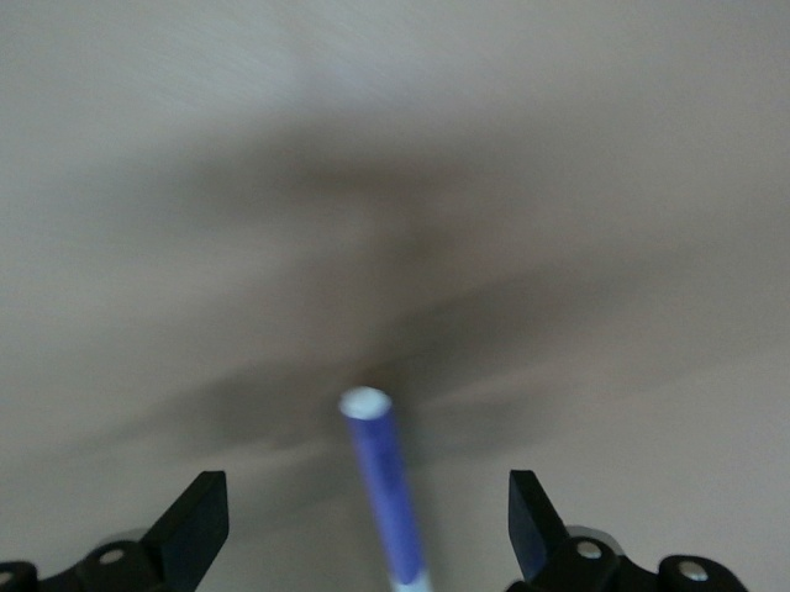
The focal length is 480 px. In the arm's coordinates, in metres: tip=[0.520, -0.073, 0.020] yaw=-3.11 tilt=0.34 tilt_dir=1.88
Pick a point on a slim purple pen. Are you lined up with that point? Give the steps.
Slim purple pen: pixel (385, 506)
Spot straight below the gripper: (367, 452)
Error right in the picture ≈ 0.006 m
Error up in the picture ≈ -0.026 m
Picture right, in the arm's axes = (cos(yaw), sin(yaw)) = (cos(-3.11), sin(-3.11)) = (-1.000, -0.032)
Picture up, in the arm's axes = (-sin(yaw), cos(yaw)) = (0.032, -1.000)
Move = error right × picture right + error up × picture up = 0.006 × (-1.000, -0.032) + (-0.026) × (0.032, -1.000) = (-0.007, 0.026) m
Target = tip + move = (0.520, -0.073) + (-0.007, 0.026) = (0.513, -0.047) m
Length of the move = √((-0.007)² + 0.026²) = 0.027 m
Lined up (within 0.02 m)? 0.027 ≥ 0.02, so no
